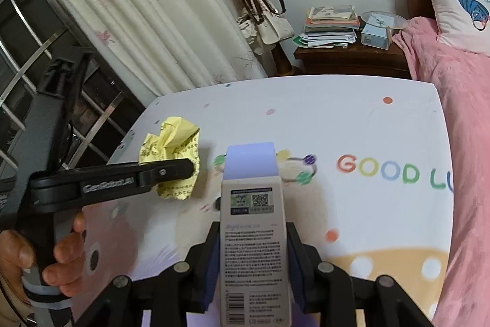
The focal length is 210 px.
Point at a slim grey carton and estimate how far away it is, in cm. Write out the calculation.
Pixel: (254, 239)
Edges: (220, 239), (287, 236)
Span in pixels = sqrt((287 - 220)**2 + (239 - 236)**2) = 67 px
Physical span ~ 3.5 cm
Depth = focal length * physical span / span in pixels = 210 * 3.5 / 67 = 11.0 cm
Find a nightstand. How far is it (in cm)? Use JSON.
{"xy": [347, 55], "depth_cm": 61.9}
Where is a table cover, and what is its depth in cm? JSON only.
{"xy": [354, 130], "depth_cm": 20.1}
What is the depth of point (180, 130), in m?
0.192
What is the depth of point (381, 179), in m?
0.160
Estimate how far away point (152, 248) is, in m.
0.229
